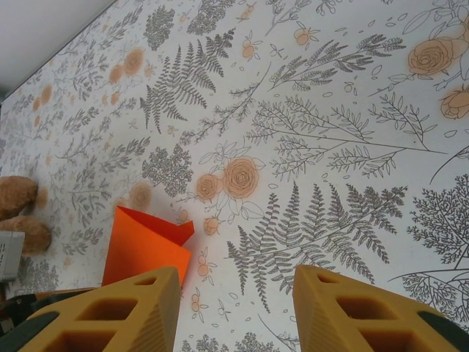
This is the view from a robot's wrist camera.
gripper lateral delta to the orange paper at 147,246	8.7 cm to the left
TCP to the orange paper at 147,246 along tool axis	15.5 cm
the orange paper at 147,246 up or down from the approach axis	down
